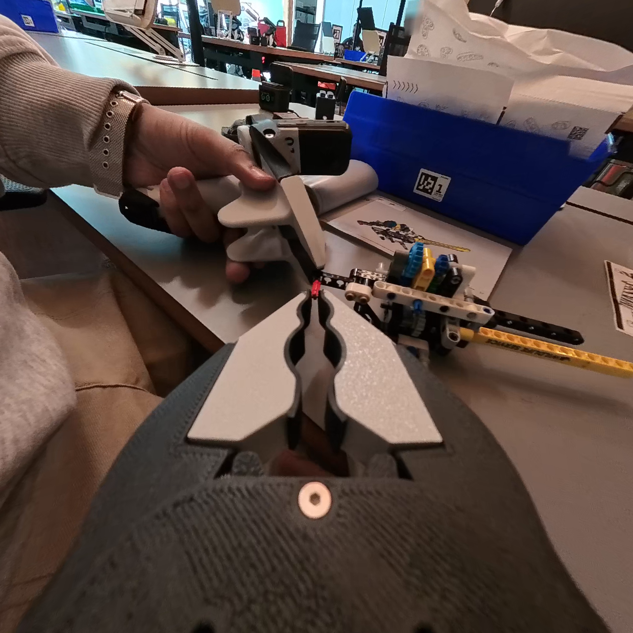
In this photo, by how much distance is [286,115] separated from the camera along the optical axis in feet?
2.07

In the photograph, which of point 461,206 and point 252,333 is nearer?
point 252,333

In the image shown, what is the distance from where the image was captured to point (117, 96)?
0.18 m

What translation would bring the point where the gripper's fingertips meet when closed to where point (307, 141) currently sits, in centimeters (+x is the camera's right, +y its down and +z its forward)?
(-0.8, -14.6, 9.1)

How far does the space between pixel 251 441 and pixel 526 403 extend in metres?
0.18

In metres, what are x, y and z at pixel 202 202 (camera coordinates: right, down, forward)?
(-0.085, -0.085, 0.198)

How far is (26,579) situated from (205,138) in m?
0.24

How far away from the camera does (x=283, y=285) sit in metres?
0.21

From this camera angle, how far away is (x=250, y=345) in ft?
0.31

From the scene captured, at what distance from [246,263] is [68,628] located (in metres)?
0.18

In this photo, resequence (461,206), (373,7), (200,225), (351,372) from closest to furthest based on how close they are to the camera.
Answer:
(351,372)
(200,225)
(461,206)
(373,7)

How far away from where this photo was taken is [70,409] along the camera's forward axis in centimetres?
11.6

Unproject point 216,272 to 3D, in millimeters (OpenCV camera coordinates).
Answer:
(-81, -36, 215)

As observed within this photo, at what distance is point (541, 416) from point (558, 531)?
6.0cm

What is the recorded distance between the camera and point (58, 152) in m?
0.19

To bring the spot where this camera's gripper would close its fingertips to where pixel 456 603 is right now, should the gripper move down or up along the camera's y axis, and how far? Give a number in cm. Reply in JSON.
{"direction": "down", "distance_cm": 5.6}

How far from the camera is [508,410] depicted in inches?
6.19

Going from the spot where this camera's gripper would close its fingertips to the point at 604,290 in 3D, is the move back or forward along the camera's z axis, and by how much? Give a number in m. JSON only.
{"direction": "forward", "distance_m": 0.114}

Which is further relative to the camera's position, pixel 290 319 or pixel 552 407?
pixel 552 407

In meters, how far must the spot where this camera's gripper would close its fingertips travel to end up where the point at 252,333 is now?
0.06

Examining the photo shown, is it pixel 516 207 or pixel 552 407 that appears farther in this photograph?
pixel 516 207

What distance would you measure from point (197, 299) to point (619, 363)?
27.4cm

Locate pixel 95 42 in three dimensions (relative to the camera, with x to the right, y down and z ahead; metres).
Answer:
(-0.996, -1.237, 1.199)

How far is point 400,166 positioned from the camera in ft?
1.16

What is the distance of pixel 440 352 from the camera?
0.567 feet

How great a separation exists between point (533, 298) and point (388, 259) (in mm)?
135

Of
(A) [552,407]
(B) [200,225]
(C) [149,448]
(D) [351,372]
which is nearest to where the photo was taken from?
(C) [149,448]
